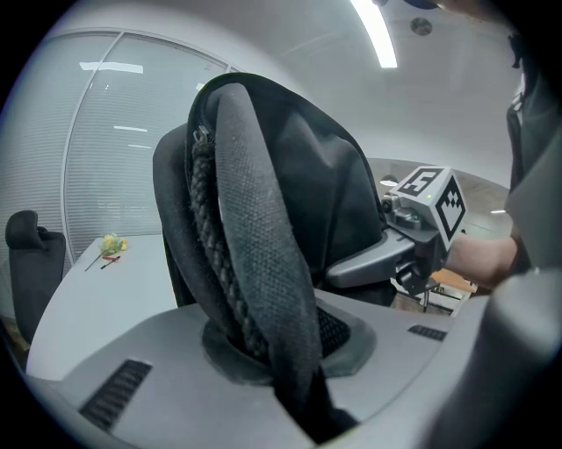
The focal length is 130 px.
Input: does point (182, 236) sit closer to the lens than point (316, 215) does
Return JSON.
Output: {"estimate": true}
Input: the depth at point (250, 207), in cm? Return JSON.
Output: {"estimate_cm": 6.1}
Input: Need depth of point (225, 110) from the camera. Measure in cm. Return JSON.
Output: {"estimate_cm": 6.7}
